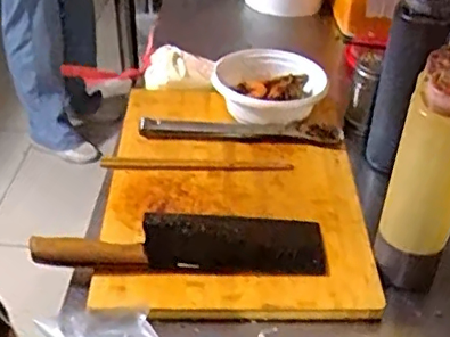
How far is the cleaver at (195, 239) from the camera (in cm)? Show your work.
Edge pixels: (31, 237), (324, 248)
Real size ≈ 33.4 cm
Apparent size = √((324 − 31)² + (248 − 237)²) = 293 px
Focal length ≈ 650 px
Distance = focal length × real size ÷ apparent size = 650 × 33.4 ÷ 293 = 74.1 cm
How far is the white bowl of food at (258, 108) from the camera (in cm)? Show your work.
Edge pixels: (211, 83), (328, 86)
Real size ≈ 17.5 cm
Apparent size = √((328 − 211)² + (86 − 83)²) = 117 px
Distance = focal length × real size ÷ apparent size = 650 × 17.5 ÷ 117 = 97.2 cm
